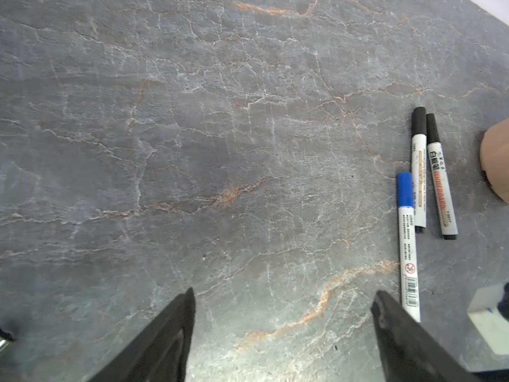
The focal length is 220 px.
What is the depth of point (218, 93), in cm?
18.7
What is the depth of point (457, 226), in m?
0.264
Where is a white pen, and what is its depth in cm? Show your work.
Location: (418, 117)
Opposite edges: (419, 106), (419, 233)
Apparent span = 233 - 106 = 127 px
True span ≈ 13.7 cm
Depth = focal length · true span / apparent span = 220 · 13.7 / 127 = 23.7 cm
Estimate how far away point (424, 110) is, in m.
0.265
